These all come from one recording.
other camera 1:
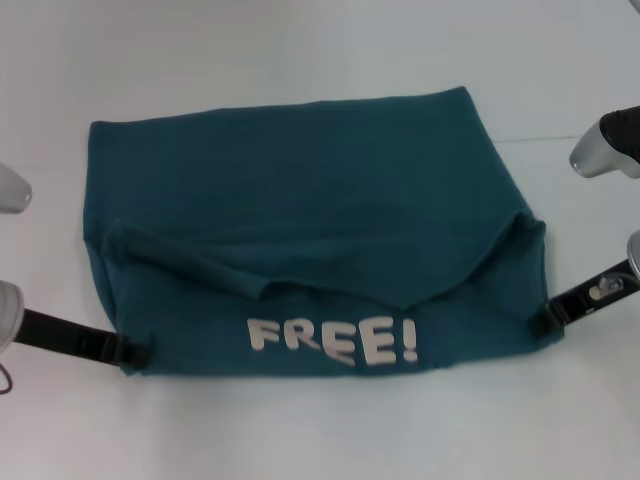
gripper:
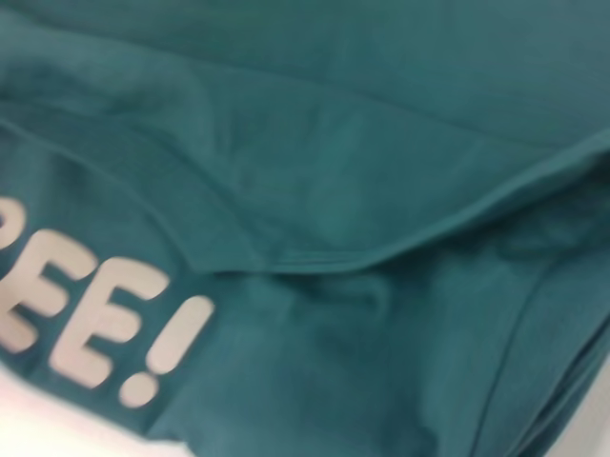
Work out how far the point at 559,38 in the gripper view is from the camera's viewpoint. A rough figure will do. 26 cm
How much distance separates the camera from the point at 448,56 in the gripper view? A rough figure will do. 27 cm
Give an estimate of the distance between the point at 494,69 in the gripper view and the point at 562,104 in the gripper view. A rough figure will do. 3 cm
